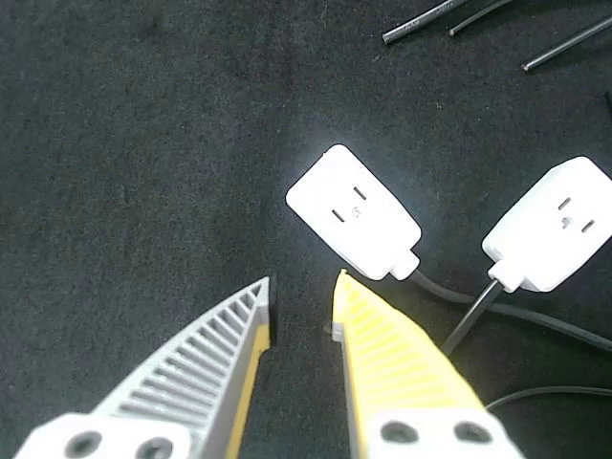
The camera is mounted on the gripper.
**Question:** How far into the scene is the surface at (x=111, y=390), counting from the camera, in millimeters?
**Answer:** 174

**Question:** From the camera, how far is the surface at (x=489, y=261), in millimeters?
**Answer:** 179

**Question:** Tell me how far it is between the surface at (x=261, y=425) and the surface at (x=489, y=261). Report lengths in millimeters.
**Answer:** 113

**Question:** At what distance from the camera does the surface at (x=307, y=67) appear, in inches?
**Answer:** 7

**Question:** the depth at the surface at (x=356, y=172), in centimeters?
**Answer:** 17

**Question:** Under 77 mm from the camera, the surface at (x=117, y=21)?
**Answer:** No.

